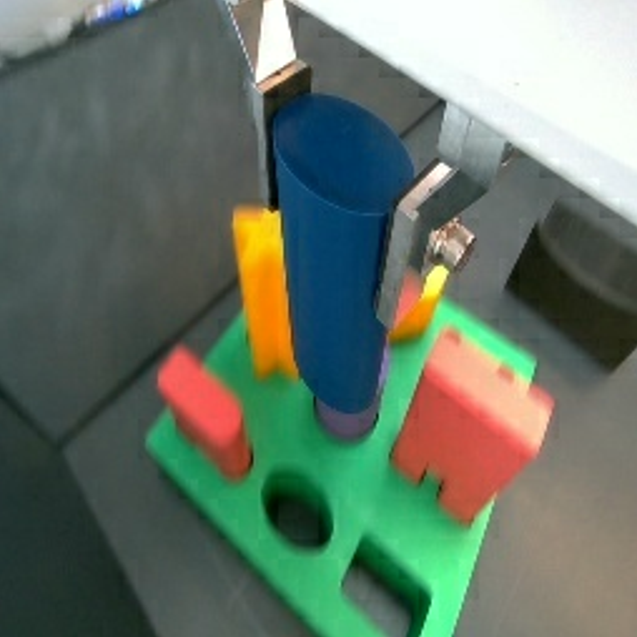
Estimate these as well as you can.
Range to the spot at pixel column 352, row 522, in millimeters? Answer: About 270 mm.
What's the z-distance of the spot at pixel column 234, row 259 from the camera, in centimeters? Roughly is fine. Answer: About 42 cm.
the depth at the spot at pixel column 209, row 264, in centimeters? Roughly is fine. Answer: About 41 cm.
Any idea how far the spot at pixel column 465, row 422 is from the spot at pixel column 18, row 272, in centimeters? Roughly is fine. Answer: About 34 cm.
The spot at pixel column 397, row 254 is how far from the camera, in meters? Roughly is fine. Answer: About 0.12 m.
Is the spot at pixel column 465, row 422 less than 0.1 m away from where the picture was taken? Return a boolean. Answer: False
